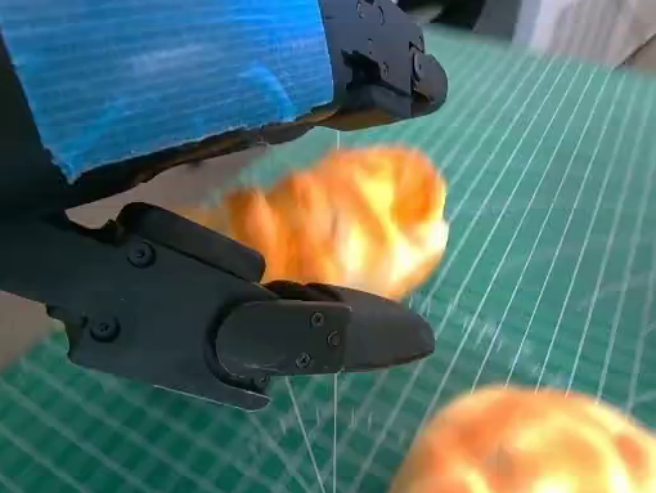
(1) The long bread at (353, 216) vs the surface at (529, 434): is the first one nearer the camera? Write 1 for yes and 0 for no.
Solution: 0
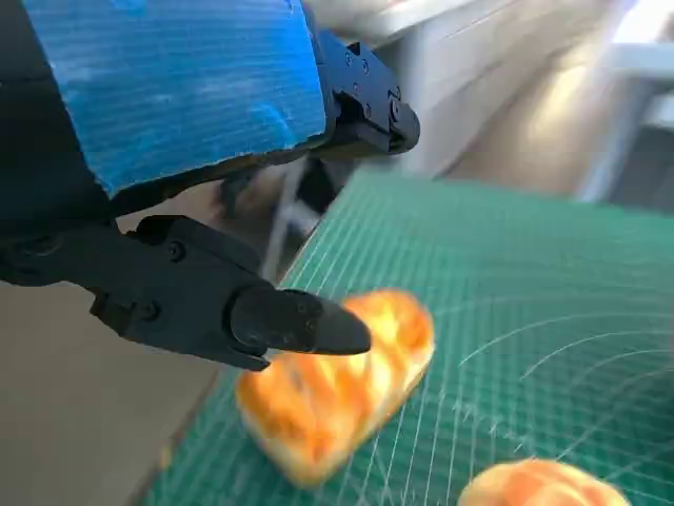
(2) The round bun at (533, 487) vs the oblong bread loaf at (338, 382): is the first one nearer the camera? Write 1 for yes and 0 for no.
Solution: 1
